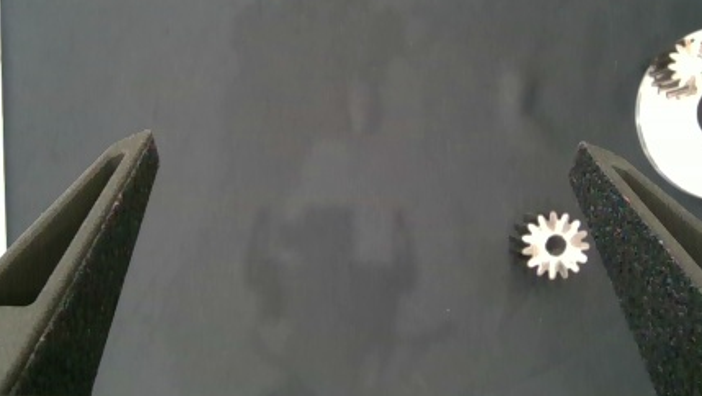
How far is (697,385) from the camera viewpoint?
0.284ft

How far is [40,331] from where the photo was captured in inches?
2.77

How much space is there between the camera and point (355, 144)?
434mm

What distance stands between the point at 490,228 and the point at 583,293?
0.092 m

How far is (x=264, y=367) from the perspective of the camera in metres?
0.432

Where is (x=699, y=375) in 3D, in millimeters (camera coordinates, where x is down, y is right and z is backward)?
(27, 53, -86)

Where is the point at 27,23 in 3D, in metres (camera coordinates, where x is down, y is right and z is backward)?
(-0.145, -0.271, -0.419)

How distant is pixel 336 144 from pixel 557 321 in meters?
0.228

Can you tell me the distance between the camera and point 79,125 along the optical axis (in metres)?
0.422

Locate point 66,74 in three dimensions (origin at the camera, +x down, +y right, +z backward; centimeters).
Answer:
(-10.2, -23.6, -42.1)

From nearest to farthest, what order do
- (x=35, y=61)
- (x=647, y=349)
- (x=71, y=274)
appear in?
1. (x=71, y=274)
2. (x=647, y=349)
3. (x=35, y=61)

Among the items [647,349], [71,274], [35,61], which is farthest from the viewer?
[35,61]

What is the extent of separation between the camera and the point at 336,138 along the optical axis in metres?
0.433

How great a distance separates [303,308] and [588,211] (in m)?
0.334

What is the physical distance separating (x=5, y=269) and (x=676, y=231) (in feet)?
0.376

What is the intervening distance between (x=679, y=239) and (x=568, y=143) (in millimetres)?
365

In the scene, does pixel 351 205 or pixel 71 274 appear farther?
pixel 351 205

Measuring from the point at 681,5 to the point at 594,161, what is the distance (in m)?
0.422

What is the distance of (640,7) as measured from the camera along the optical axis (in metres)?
0.443

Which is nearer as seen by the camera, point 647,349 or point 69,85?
point 647,349

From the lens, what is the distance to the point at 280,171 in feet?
1.414

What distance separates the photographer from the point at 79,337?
0.268 ft

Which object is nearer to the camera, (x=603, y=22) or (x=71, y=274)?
(x=71, y=274)
